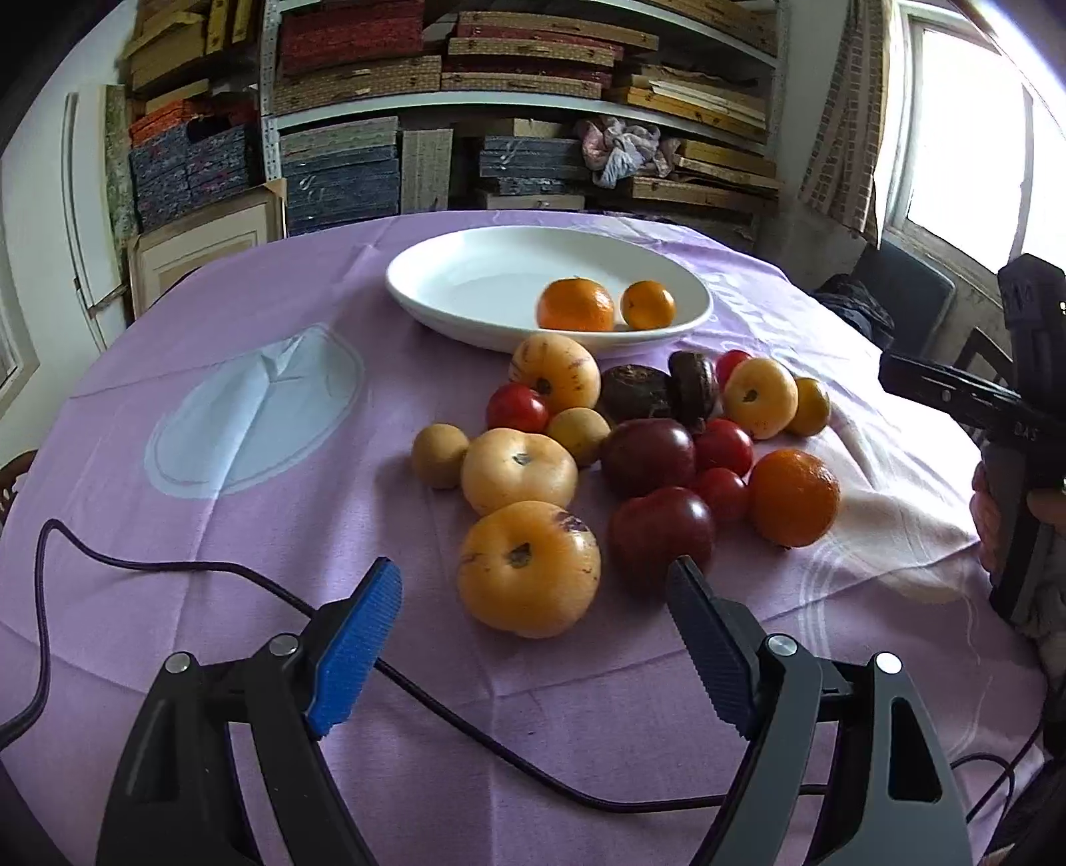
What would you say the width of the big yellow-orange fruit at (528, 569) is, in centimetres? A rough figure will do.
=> 4 cm.
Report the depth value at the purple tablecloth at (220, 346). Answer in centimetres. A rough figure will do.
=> 27 cm.
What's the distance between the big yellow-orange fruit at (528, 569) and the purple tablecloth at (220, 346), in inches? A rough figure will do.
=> 13 in.
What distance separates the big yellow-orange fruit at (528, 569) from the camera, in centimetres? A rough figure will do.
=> 12 cm.
